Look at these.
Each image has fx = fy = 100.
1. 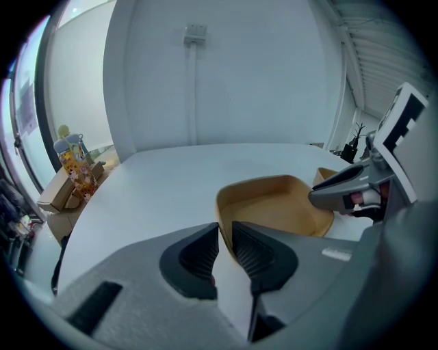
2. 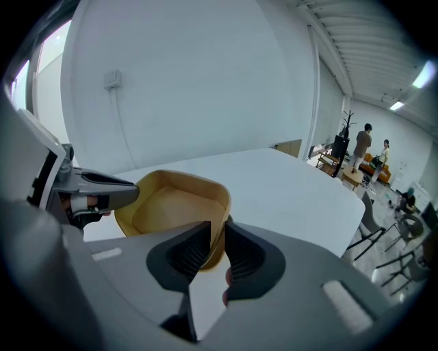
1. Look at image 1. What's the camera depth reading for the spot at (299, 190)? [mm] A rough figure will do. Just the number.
165
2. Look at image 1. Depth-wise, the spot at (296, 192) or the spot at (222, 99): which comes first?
spot at (296, 192)
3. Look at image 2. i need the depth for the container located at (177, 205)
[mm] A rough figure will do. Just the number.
156
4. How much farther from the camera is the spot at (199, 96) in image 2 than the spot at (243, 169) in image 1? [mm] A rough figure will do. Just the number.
186
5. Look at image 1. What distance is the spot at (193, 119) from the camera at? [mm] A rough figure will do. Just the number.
426
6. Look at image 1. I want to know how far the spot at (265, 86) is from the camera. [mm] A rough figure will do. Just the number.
440
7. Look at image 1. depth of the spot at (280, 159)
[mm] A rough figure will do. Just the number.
379
